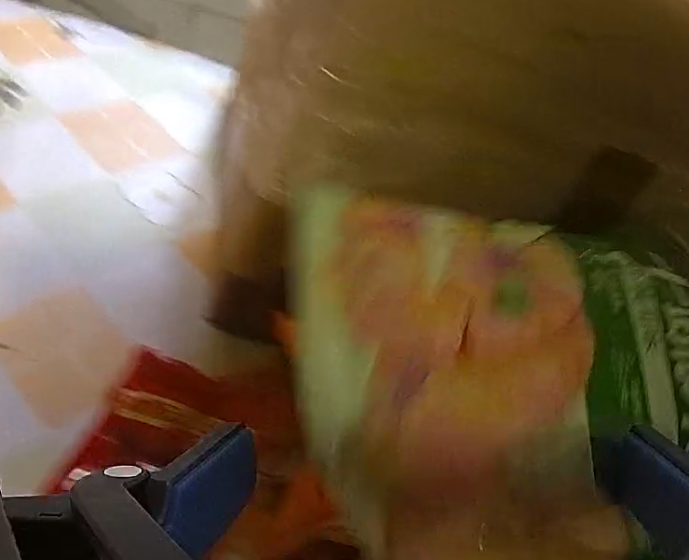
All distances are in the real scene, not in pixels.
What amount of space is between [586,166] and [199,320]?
0.558 ft

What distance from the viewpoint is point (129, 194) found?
1.085 ft

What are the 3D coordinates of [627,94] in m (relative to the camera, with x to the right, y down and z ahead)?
(0.092, -0.062, 0.211)

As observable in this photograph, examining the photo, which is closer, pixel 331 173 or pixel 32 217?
pixel 331 173

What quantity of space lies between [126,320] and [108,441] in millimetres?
62

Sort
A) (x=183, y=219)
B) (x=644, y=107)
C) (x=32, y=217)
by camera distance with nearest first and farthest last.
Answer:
(x=644, y=107) < (x=32, y=217) < (x=183, y=219)

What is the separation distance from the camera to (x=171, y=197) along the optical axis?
1.122 feet

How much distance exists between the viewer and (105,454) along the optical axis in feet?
0.75

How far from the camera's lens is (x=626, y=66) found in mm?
203

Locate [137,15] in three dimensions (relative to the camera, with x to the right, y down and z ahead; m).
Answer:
(-0.481, -0.589, 1.450)

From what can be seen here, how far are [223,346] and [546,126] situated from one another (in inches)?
6.23

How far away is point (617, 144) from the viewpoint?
0.745ft

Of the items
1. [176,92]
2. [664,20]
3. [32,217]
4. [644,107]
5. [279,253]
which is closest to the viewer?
[664,20]

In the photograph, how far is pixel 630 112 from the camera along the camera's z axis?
8.54 inches

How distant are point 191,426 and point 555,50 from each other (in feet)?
0.58

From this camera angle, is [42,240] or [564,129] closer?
[564,129]

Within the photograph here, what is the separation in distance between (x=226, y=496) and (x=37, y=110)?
292 millimetres

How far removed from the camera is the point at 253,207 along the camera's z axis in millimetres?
255

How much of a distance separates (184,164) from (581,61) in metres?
0.23

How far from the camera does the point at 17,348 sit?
9.81 inches

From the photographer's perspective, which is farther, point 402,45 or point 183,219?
point 183,219

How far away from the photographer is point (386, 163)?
0.731 ft

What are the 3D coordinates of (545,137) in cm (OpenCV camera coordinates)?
(6.6, -4.8, 22.3)
